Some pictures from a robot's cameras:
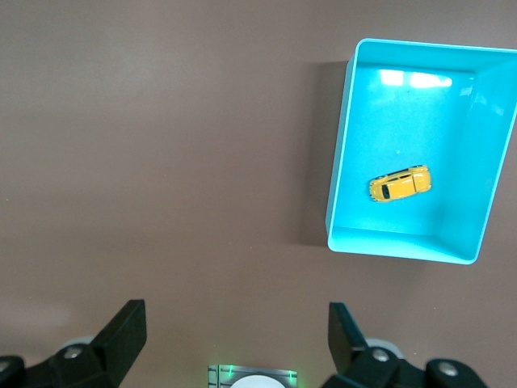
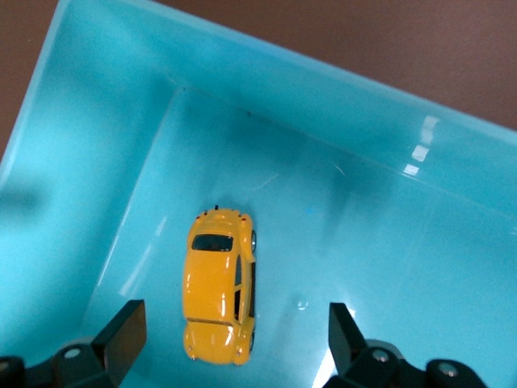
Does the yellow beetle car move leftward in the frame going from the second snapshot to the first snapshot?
No
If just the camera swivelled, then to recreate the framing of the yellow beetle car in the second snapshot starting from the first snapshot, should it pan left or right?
Right
